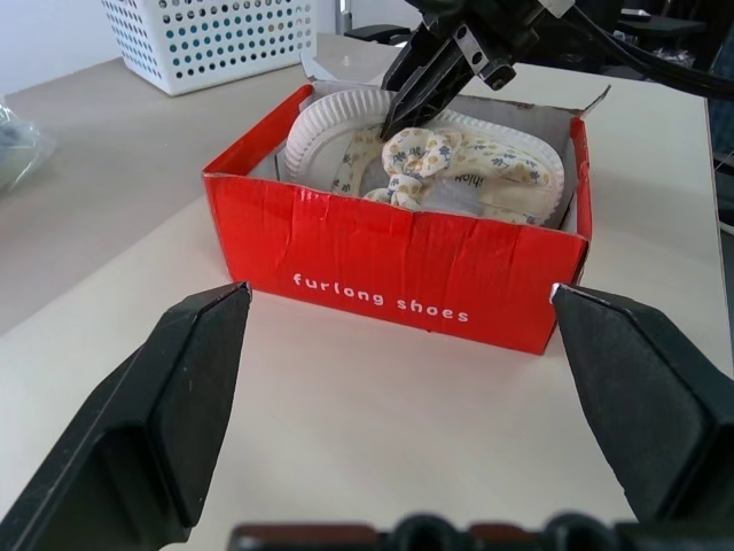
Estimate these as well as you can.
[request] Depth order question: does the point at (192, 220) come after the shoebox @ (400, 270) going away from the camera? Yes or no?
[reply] yes
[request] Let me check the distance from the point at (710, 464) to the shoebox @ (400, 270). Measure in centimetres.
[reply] I get 17.1 centimetres.
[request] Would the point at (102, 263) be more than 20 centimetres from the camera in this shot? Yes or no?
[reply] yes
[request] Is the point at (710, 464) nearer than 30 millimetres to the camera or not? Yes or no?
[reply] no
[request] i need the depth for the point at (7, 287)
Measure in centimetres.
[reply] About 26.2 centimetres.
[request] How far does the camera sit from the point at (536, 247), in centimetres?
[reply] The depth is 19.7 centimetres.
